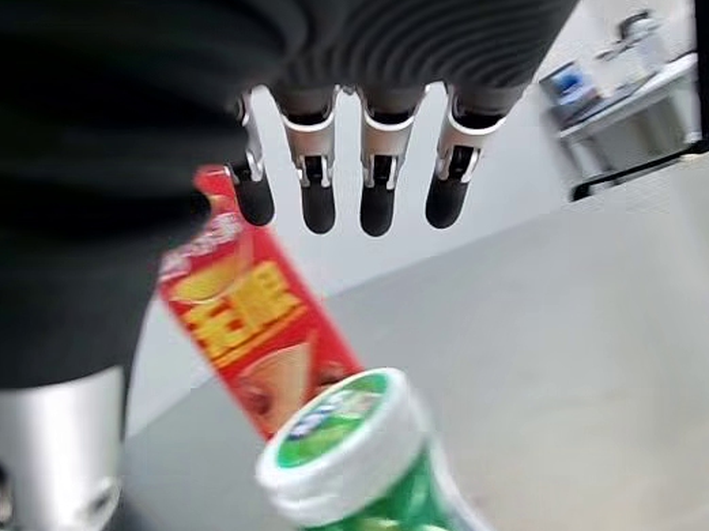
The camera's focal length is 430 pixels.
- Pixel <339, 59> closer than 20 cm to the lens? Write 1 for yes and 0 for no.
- 1
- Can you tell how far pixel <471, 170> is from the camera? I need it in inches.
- ~6.5 in
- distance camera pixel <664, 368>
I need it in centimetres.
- ~23.3 cm
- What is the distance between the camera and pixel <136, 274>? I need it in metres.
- ~0.061 m
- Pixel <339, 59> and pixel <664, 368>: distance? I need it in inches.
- ~9.7 in
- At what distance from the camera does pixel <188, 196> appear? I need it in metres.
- ~0.062 m
